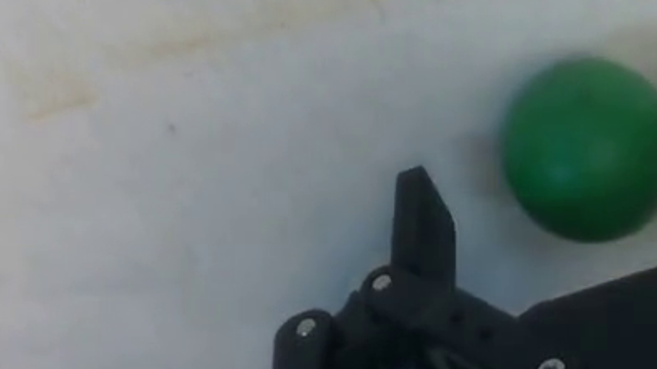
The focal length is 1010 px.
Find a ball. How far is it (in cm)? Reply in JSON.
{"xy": [589, 148], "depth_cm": 21.7}
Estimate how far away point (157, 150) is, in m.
0.26
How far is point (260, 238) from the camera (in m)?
0.27
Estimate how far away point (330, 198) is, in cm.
26.7
